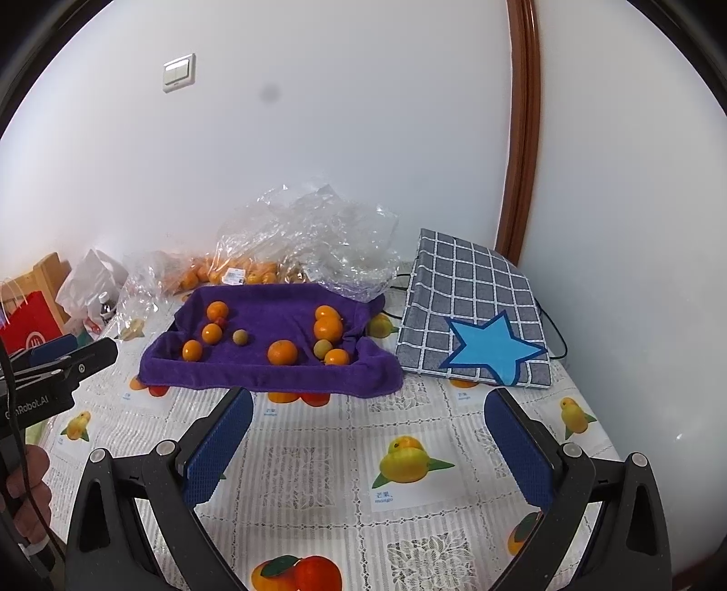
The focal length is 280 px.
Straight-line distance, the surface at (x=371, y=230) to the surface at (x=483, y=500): 42.1 cm.
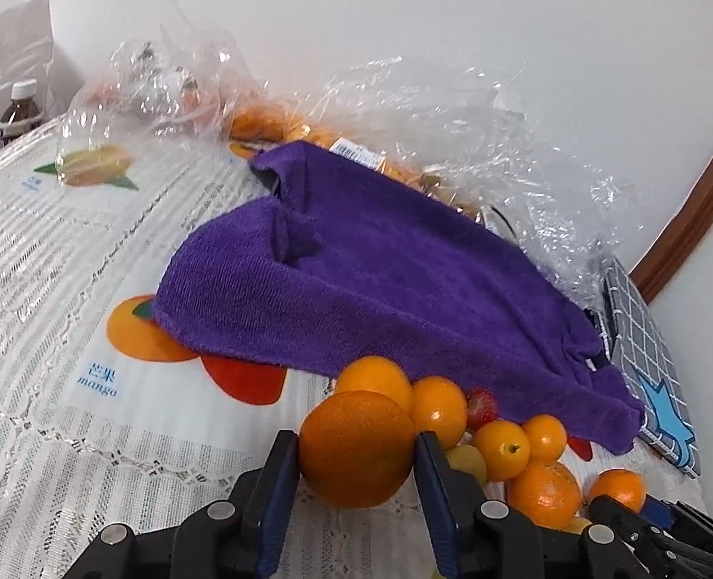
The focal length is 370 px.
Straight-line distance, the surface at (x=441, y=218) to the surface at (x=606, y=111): 40.9 cm.
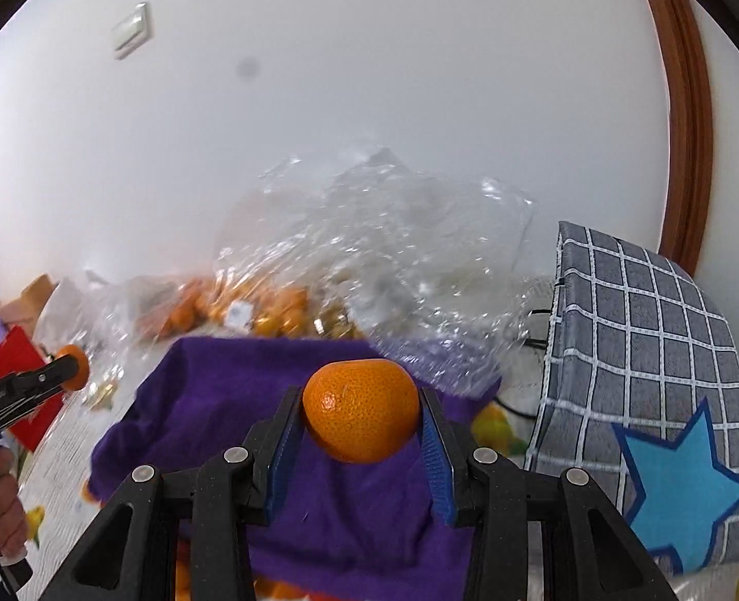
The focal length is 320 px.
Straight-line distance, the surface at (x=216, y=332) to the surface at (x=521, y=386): 39.4 cm.
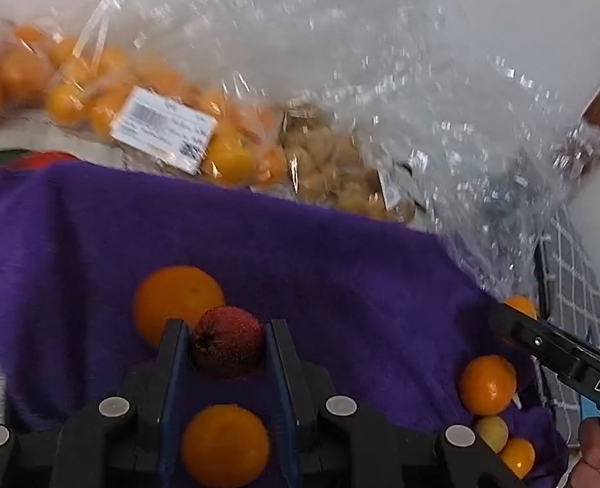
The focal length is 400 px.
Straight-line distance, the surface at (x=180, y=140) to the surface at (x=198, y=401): 15.2 cm.
